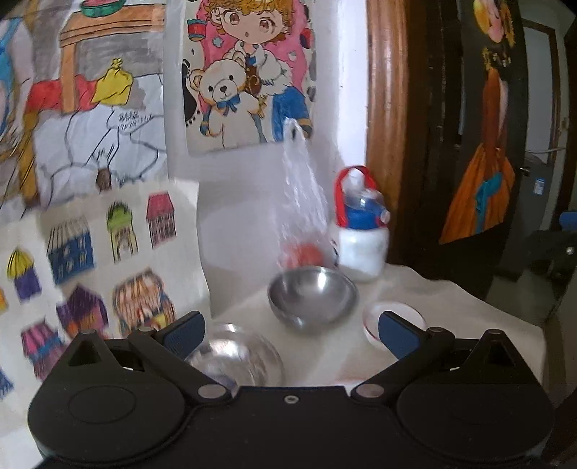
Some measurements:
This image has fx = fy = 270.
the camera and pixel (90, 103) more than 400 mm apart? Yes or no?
No.
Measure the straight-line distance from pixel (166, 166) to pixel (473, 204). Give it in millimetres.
950 mm.
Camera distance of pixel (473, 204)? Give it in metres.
0.796 m.
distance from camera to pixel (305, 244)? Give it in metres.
0.425 m.
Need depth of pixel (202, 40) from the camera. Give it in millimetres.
243 mm.
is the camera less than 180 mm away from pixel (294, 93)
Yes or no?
No.
